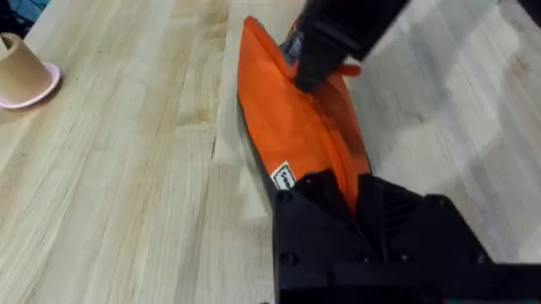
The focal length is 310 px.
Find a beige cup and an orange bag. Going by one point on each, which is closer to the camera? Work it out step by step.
Beige cup: pixel (25, 75), depth ≈ 35.8 cm
Orange bag: pixel (301, 123), depth ≈ 20.1 cm
Depths: 20.1 < 35.8
Closer to the camera: orange bag
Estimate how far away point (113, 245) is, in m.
0.27
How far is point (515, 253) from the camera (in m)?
0.23
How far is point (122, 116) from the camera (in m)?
0.35
